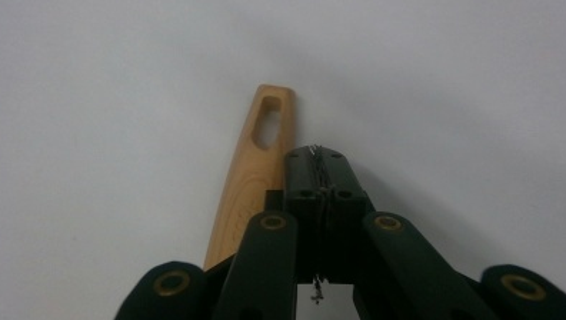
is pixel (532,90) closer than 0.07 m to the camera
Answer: no
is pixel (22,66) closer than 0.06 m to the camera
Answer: no
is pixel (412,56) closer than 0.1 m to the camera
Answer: no
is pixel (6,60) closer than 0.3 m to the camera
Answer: yes
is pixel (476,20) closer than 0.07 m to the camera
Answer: no
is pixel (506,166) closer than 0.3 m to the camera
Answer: yes
